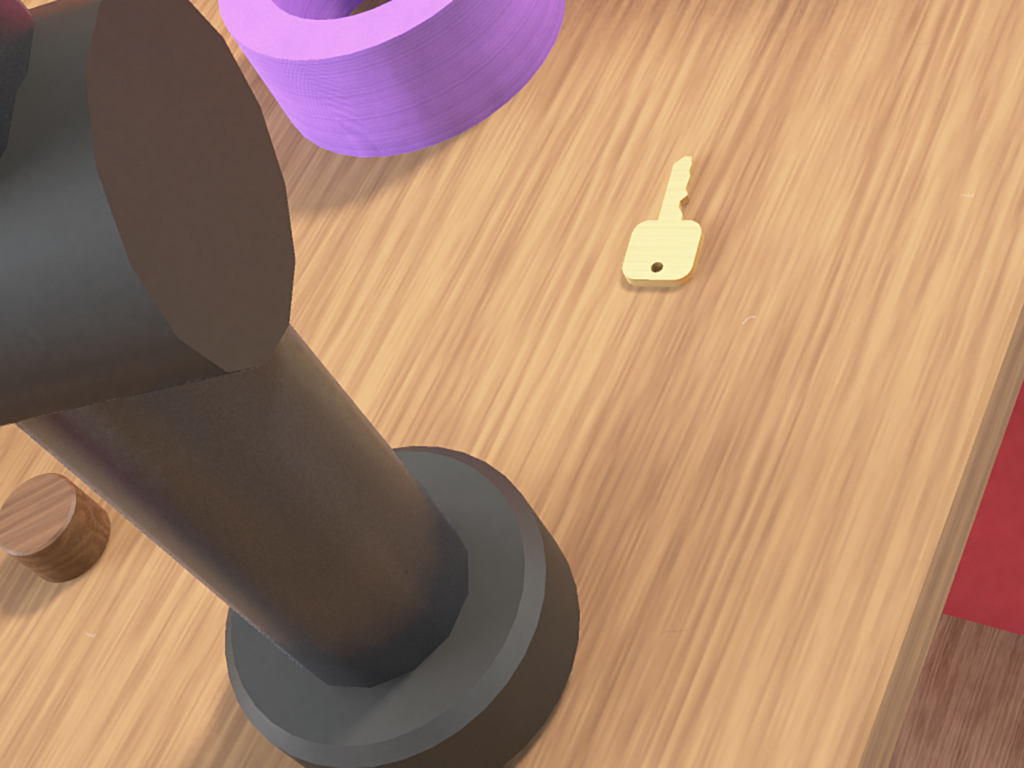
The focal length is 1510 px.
Question: Depth to the key seen at [666, 239], please.
Answer: 0.450 meters.

Question: From where this photo was taken, how far away is the cylinder seen at [53, 528]?
Answer: 0.450 meters.

Question: What is the distance between the key seen at [666, 239] and the cylinder seen at [53, 528], measured point to point?
Answer: 0.202 meters.

Question: Length of the straight line joining the spot at pixel [525, 19] and the spot at pixel [367, 53]?
Answer: 0.057 meters.

Question: Could you work out the distance between the spot at pixel [366, 134] and the spot at pixel [385, 333]?
Answer: 0.078 meters.

Question: How far away does the spot at pixel [367, 53] sit from the point where this was shot?
Answer: 0.478 meters.

Question: The spot at pixel [979, 60] is how far from the camera?
Answer: 0.450 meters.

Question: Is the spot at pixel [221, 612] out past 0.3 meters from the camera?
Answer: Yes.

